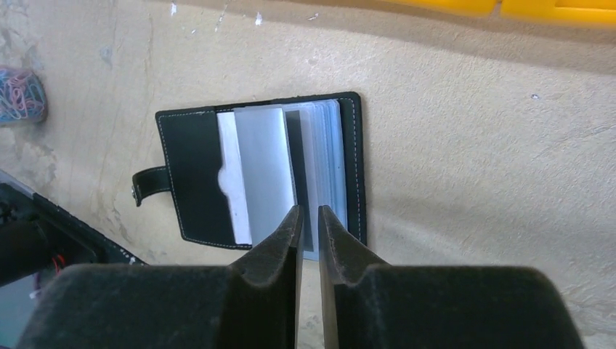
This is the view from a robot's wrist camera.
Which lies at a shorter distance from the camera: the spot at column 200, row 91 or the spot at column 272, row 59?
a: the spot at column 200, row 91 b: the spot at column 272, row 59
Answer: b
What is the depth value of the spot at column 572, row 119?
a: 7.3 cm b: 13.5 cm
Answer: b
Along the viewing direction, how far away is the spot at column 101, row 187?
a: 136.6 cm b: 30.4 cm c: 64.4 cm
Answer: b
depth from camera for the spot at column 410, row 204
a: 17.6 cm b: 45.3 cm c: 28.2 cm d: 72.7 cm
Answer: a
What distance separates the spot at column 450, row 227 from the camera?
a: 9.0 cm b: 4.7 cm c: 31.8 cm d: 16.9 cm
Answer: d
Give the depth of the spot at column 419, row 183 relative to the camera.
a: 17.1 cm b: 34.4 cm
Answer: a
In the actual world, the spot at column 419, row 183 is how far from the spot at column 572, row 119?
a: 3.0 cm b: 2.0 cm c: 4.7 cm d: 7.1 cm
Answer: d
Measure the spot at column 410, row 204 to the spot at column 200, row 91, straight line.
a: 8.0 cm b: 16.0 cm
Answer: b
